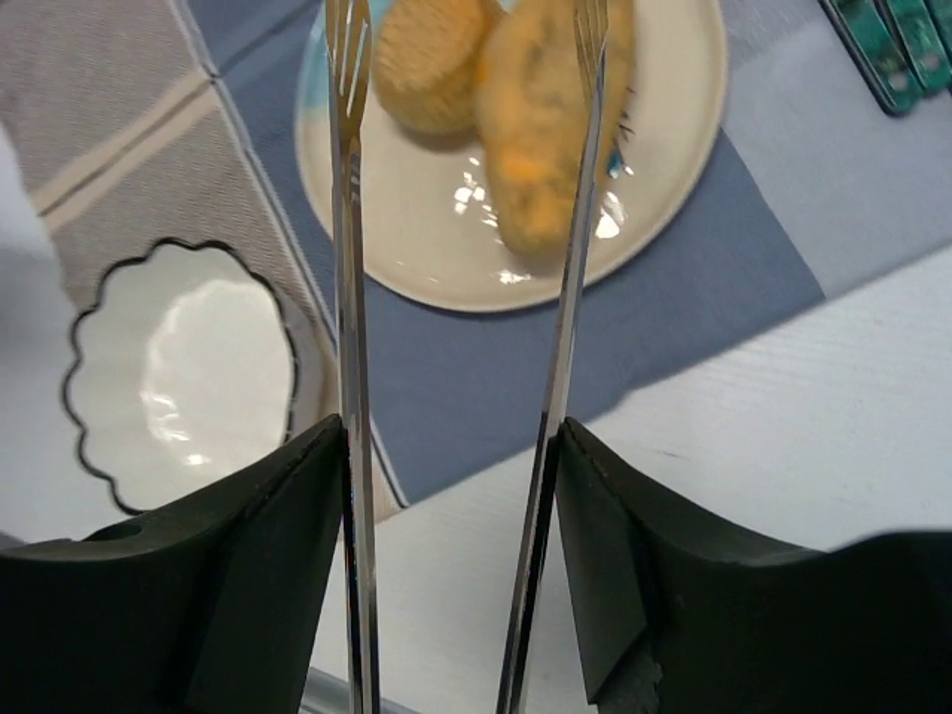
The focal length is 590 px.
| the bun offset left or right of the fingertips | left: 0.5 inches |
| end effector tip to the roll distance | 5.5 inches |
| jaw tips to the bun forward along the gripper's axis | 6.9 inches |
